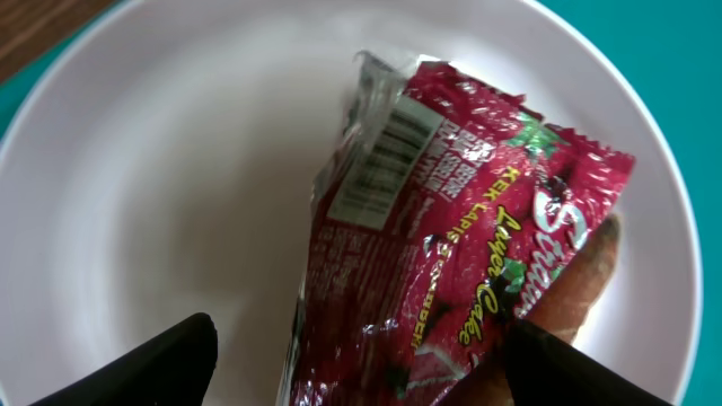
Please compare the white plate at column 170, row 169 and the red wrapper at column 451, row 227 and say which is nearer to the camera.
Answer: Going with the red wrapper.
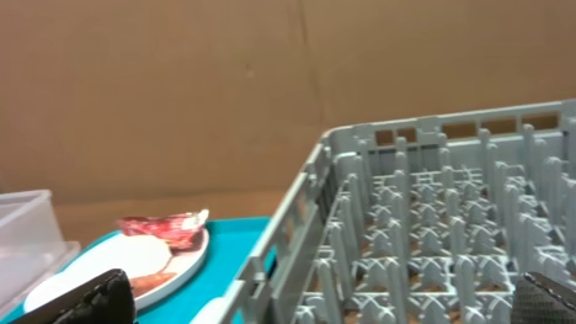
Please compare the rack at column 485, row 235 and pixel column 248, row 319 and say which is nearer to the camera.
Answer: Going with pixel column 248, row 319.
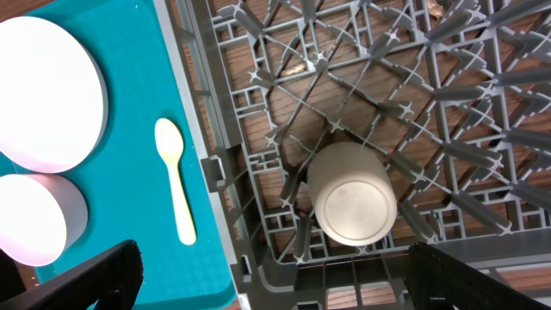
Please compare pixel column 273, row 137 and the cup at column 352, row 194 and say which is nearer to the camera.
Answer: Going with the cup at column 352, row 194.
